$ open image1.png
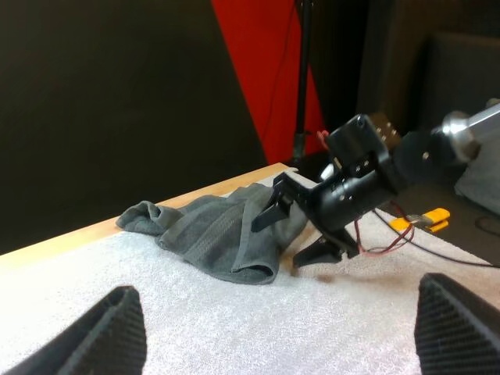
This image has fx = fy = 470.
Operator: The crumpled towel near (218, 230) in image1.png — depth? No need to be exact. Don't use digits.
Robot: seventy-seven centimetres
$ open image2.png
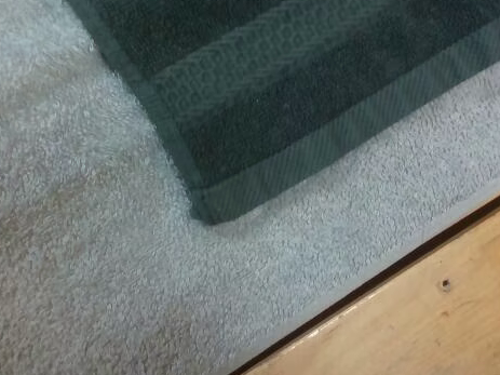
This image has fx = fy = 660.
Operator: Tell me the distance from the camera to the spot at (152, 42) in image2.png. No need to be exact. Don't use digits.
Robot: twenty-nine centimetres
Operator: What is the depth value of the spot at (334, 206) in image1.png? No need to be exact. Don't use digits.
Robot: fifty-nine centimetres
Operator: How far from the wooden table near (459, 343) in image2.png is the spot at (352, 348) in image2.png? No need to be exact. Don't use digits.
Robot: six centimetres
